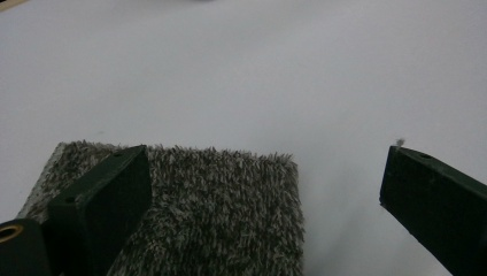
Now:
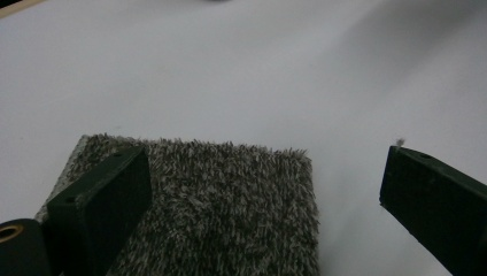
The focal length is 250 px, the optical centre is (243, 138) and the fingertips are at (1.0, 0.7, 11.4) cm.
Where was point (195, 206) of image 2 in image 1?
[176, 215]
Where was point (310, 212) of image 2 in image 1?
[295, 220]
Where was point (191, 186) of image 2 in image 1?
[172, 195]
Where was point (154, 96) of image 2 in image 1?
[137, 100]
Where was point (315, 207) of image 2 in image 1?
[300, 215]
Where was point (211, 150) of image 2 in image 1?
[193, 156]
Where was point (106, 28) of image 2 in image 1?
[91, 29]
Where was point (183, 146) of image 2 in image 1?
[163, 153]
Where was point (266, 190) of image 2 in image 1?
[250, 197]
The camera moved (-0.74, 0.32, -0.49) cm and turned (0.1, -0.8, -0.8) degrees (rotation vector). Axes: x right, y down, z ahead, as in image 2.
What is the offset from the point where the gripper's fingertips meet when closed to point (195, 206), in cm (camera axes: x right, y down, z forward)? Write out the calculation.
Same point in image 1: (176, 215)
Lens distortion: small
Without the rotation = (176, 215) rotated by (-0.1, 0.8, 0.8) degrees = (179, 214)
Parallax in x = 179 − 195 = -16 px
Pixels from centre = 179 − 243 = -64 px
Depth = (focal length × move right − pixels from centre × move ahead) / parallax = (250 × (-0.74) − (-64) × (-0.49)) / (-16) = (-185 − 31.36) / (-16) = -216.36 / (-16) = 13.5 cm
Right of the camera = (x − centre x) × depth / focal length = (195 − 243) × 13.5 / 250 = -2.6 cm
Down from the camera = (y − centre y) × depth / focal length = (206 − 138) × 13.5 / 250 = 3.7 cm
From the fingertips = (right, down, depth) − fingertips = (-2.6, 3.7, 13.5) − (1.0, 0.7, 11.4) = (-3.6, 3.0, 2.1) cm
If I closed now, would that point be between the fingertips? no
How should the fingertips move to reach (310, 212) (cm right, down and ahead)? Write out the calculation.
Same point in image 1: (295, 220)
Lens distortion: small
Without the rotation = (295, 220) rotated by (-0.1, 0.8, 0.8) degrees = (298, 221)
Parallax in x = 298 − 310 = -12 px
Pixels from centre = 298 − 243 = 55 px
Depth = (focal length × move right − pixels from centre × move ahead) / parallax = (250 × (-0.74) − 55 × (-0.49)) / (-12) = (-185 − (-26.95)) / (-12) = -158.05 / (-12) = 13.2 cm
Right of the camera = (x − centre x) × depth / focal length = (310 − 243) × 13.2 / 250 = 3.5 cm
Down from the camera = (y − centre y) × depth / focal length = (212 − 138) × 13.2 / 250 = 3.9 cm
From the fingertips = (right, down, depth) − fingertips = (3.5, 3.9, 13.2) − (1.0, 0.7, 11.4) = (2.5, 3.2, 1.8) cm
If I closed now, would that point be between the fingertips? no
